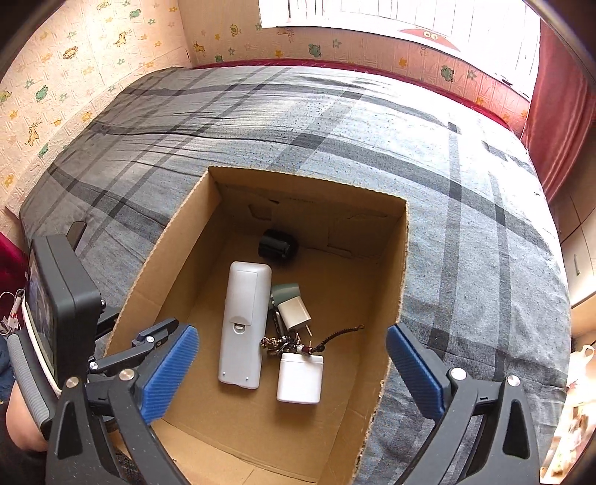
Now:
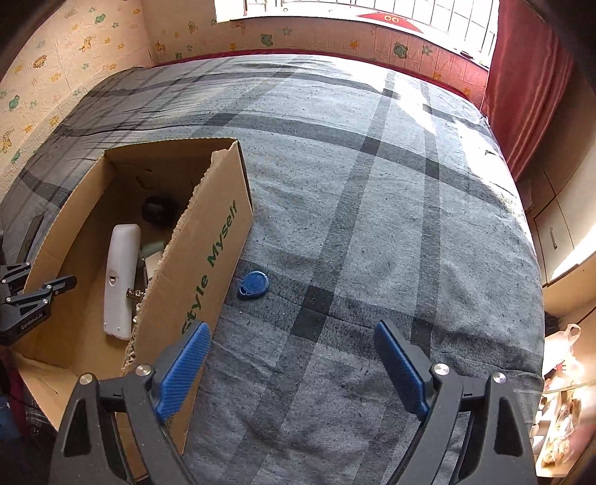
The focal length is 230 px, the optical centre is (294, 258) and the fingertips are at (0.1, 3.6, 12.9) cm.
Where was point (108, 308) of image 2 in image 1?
[230, 357]
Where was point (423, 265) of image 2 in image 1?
[501, 307]
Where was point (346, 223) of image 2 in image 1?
[452, 271]
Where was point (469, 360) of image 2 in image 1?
[525, 379]
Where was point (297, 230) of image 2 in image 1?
[418, 277]
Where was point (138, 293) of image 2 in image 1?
[273, 342]
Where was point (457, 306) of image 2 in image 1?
[520, 338]
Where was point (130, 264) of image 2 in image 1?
[263, 311]
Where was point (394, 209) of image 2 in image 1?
[481, 257]
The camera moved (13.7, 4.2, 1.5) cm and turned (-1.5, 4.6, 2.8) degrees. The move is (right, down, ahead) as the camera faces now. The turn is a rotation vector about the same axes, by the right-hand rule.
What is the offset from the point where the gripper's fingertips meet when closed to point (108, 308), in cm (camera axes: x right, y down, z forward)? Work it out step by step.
In image 1: (230, 357)
Lens distortion: too large to triangulate
Depth ≈ 19.5 cm
Right of the camera ≈ -21.4 cm
Down from the camera ≈ 5.7 cm
Offset = (right, down, depth) − fingertips = (-21.4, 5.7, 19.5) − (0.1, 3.6, 12.9) = (-21.5, 2.1, 6.6) cm
Between the fingers? no
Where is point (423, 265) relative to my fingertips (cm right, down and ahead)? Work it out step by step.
In image 1: (501, 307)
Lens distortion: too large to triangulate
Depth ≈ 23.6 cm
Right of the camera ≈ 15.0 cm
Down from the camera ≈ 0.8 cm
Offset = (right, down, depth) − fingertips = (15.0, 0.8, 23.6) − (0.1, 3.6, 12.9) = (14.9, -2.8, 10.7) cm
Between the fingers? no
